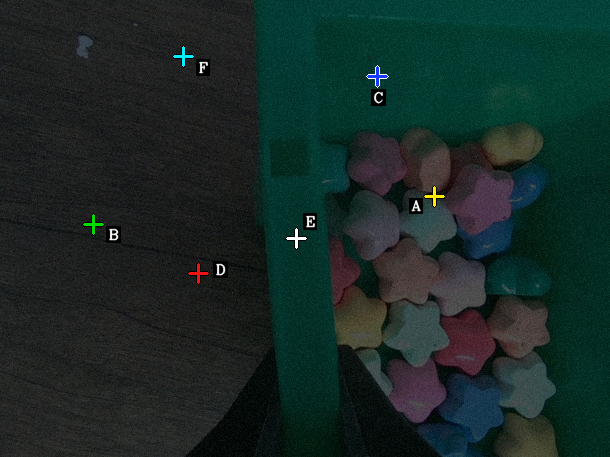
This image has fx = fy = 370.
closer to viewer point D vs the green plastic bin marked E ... The green plastic bin marked E.
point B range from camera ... 130 mm.
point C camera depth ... 106 mm.
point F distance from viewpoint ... 138 mm.
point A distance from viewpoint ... 134 mm.
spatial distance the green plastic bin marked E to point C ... 65 mm.
